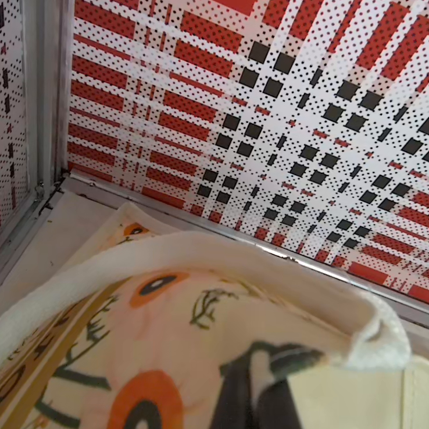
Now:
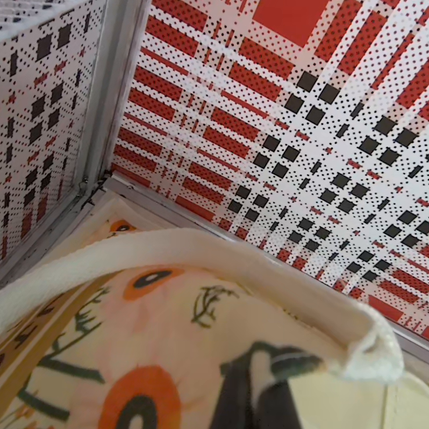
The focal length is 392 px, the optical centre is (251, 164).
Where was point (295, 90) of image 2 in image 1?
[247, 64]
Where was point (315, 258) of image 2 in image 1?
[294, 232]
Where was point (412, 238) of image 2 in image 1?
[389, 202]
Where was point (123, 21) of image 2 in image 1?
[45, 7]
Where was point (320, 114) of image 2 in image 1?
[277, 85]
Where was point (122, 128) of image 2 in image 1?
[71, 124]
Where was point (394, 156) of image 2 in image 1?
[361, 121]
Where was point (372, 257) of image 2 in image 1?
[350, 224]
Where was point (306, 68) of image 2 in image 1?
[255, 38]
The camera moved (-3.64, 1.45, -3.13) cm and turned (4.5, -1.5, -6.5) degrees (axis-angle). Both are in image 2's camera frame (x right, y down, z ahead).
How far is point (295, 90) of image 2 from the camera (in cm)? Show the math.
Match in image 1: (247, 64)
Lens distortion: small, but non-square pixels can throw off triangulation
Estimated depth ≈ 48.7 cm
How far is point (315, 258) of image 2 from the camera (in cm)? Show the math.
Match in image 1: (294, 232)
Lens distortion: small, but non-square pixels can throw off triangulation
Estimated depth ≈ 65.4 cm
